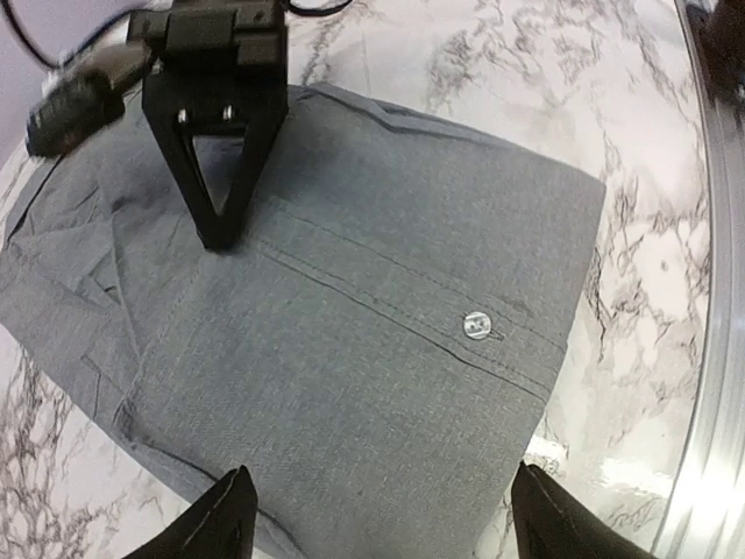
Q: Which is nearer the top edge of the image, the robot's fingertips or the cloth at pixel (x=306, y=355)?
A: The cloth at pixel (x=306, y=355)
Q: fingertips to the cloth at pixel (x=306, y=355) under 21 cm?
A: Yes
